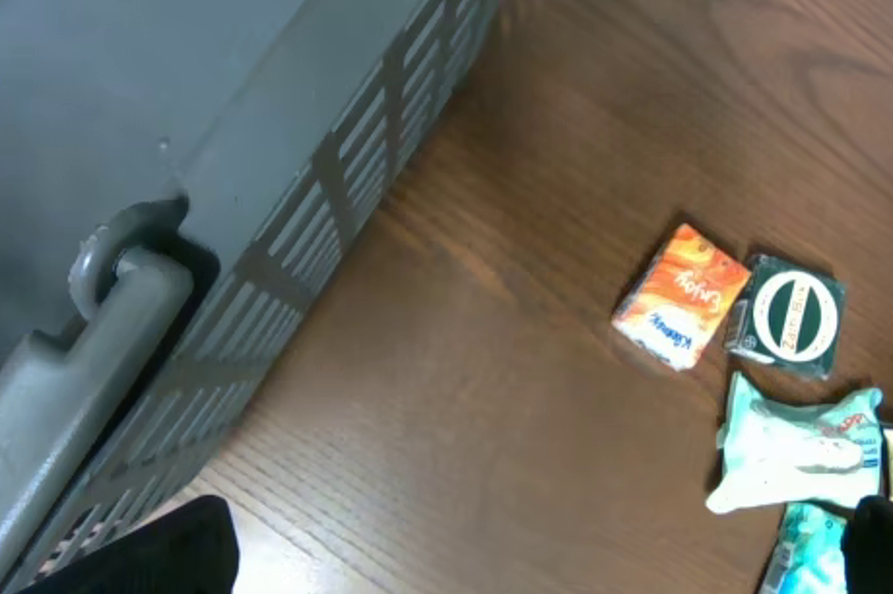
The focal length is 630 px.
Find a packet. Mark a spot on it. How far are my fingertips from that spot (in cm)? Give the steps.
Where the fingertips would meet: pixel (528, 534), depth ≈ 9.5 cm
Packet: pixel (798, 449), depth ≈ 36.6 cm
Ahead = object depth − fingertip depth = 36.6 − 9.5 = 27.1 cm
Right of the fingertips ≈ 15.4 cm
Down from the fingertips ≈ 4.6 cm
Straight-line distance = √(ahead² + right² + down²) = √(27.1² + 15.4² + 4.6²) = 31.5 cm
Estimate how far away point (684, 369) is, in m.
0.397
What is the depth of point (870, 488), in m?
0.372
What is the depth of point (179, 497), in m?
0.338
